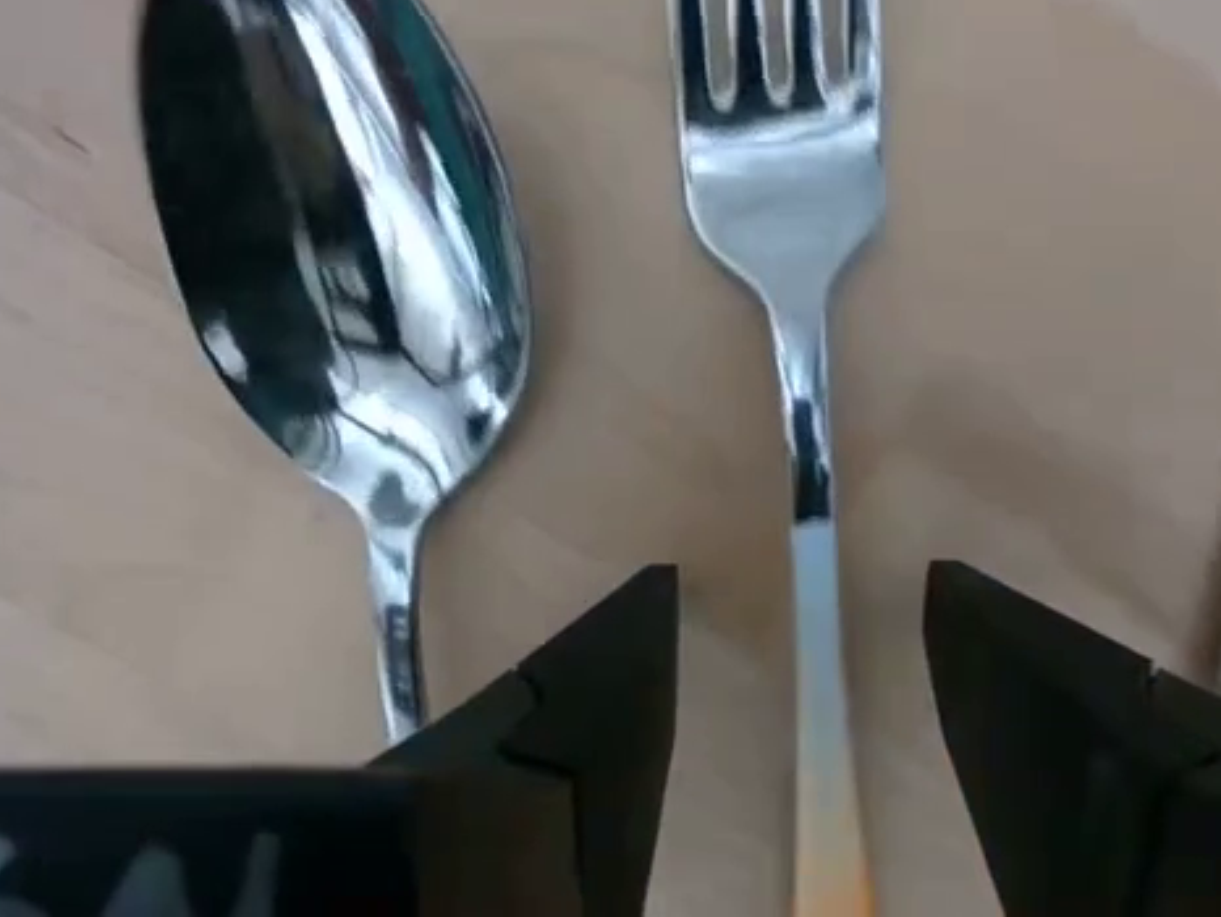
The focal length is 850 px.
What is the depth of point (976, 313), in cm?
10.7
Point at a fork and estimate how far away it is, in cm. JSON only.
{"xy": [779, 140], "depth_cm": 10.5}
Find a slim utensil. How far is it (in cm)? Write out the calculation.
Location: (326, 168)
Endpoints: (220, 376), (526, 274)
Size in the image = √((526 − 220)² + (376 − 274)²) = 323 px
Physical size ≈ 3.8 cm
Depth = focal length × physical size / size in the image = 850 × 3.8 / 323 = 10.0 cm
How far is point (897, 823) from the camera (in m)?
0.111
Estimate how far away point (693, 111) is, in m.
0.104
